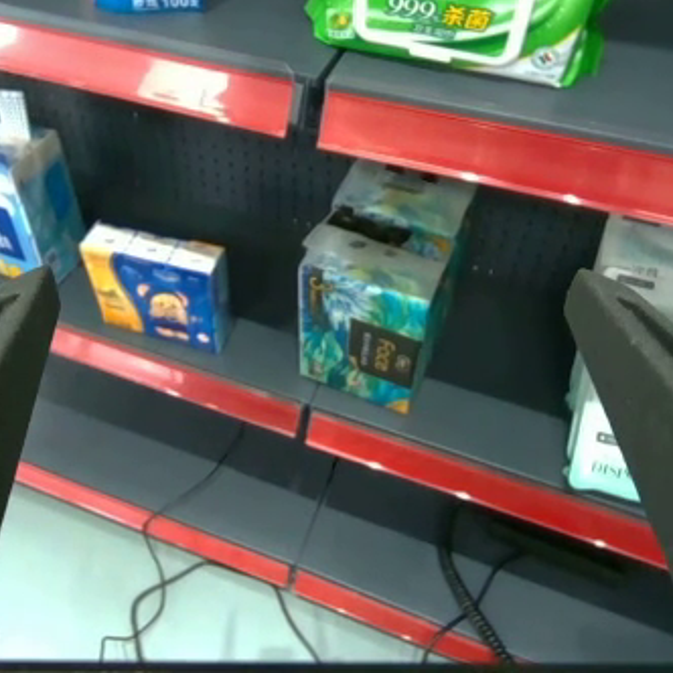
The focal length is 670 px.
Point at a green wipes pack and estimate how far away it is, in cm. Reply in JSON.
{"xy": [481, 7], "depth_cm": 41.9}
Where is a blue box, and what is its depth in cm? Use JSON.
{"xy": [5, 185], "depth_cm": 73.5}
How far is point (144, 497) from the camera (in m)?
1.01
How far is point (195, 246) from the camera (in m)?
0.72
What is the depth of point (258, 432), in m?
1.09
